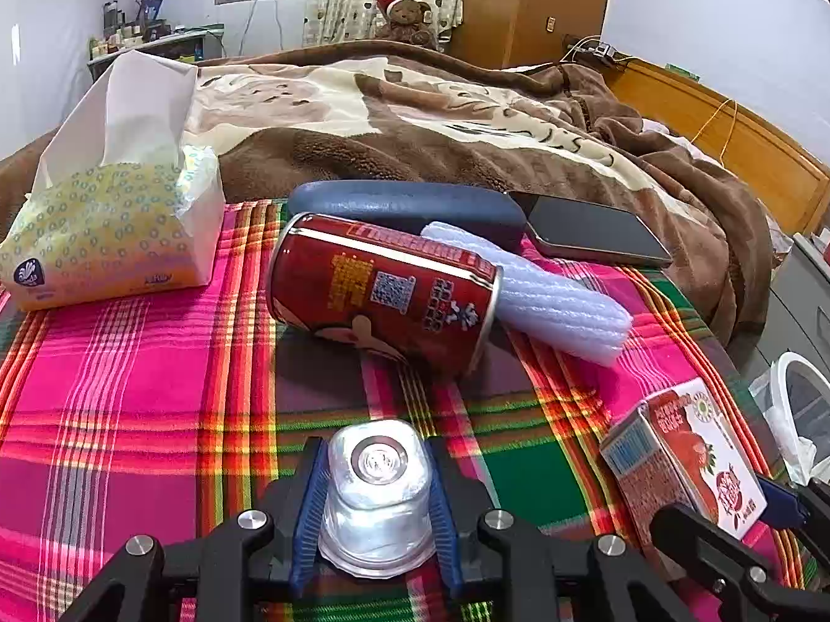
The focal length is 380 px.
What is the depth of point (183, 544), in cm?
7.2
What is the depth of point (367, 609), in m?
0.096
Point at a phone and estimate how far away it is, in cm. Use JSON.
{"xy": [569, 229], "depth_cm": 24.5}
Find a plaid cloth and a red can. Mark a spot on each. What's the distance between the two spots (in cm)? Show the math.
Plaid cloth: pixel (64, 433), depth: about 11.8 cm
Red can: pixel (401, 296), depth: about 12.8 cm
Offset in the image plane: about 15.0 cm
Depth offset = 12.8 - 11.8 = 1.0 cm
Total distance = sqrt(offset in the image plane^2 + depth offset^2) = sqrt(15.0^2 + 1.0^2) = 15.0 cm
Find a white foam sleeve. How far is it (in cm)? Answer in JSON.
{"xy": [548, 307], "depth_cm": 15.8}
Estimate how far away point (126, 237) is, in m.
0.148
